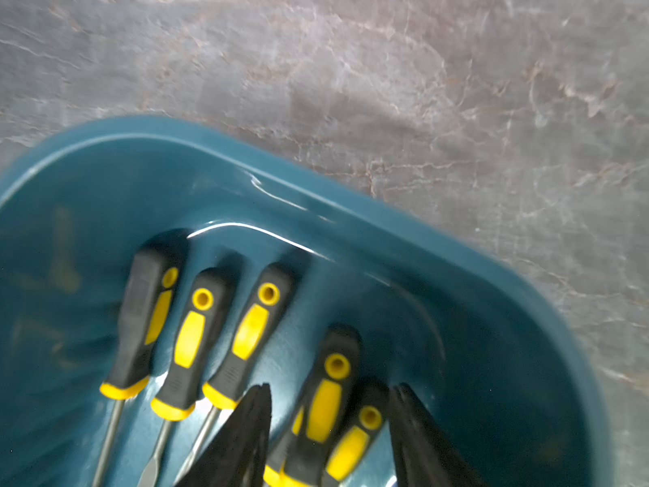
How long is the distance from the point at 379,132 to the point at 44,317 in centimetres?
14.3

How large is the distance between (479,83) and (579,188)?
0.216 ft

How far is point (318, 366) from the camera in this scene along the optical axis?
9.9 centimetres

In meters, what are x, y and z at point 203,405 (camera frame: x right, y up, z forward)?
(-0.055, -0.068, 0.124)

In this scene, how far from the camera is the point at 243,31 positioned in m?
0.135

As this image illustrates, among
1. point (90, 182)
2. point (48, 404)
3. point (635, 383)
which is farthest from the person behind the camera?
point (635, 383)

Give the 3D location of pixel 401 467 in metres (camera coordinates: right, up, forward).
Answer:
(0.024, -0.065, 0.084)

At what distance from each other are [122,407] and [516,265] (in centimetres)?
19.0

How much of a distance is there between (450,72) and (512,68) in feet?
0.098

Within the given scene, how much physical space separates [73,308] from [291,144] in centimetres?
10.4

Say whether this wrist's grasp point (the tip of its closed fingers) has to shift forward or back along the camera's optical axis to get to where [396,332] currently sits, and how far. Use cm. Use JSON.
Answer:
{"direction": "forward", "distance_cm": 2.6}

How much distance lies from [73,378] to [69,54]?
144 millimetres

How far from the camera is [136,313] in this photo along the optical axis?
0.111 metres

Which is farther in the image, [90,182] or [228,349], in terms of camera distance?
[228,349]

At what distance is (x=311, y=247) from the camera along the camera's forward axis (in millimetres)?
123

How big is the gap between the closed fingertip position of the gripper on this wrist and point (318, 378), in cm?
0.7

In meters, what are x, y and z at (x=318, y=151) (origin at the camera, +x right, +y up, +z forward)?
(-0.003, 0.041, 0.131)

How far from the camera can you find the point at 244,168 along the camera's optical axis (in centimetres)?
6.8

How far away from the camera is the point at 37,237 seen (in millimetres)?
77

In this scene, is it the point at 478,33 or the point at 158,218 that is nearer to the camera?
the point at 158,218

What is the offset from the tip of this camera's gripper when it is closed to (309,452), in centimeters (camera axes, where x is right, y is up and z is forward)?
(-0.8, -2.0, 0.3)

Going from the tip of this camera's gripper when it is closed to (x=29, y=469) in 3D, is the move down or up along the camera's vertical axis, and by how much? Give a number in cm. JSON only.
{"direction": "down", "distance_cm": 2.8}

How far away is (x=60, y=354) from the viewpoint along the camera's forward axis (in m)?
0.099

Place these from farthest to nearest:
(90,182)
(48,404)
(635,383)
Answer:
(635,383)
(48,404)
(90,182)

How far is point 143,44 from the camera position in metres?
0.137

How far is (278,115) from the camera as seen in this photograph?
13.3cm
